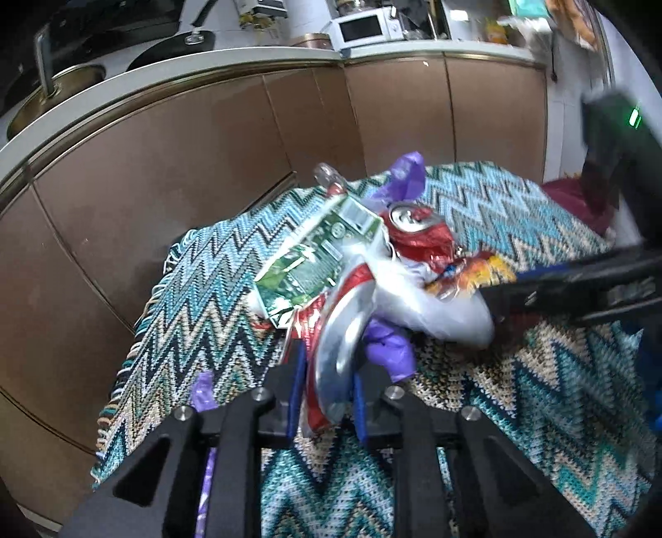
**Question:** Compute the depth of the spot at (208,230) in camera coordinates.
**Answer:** 39.9 cm

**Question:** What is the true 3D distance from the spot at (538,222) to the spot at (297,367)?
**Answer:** 31.7 cm

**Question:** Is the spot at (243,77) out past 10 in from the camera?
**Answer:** yes

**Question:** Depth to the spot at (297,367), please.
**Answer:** 9.7 cm

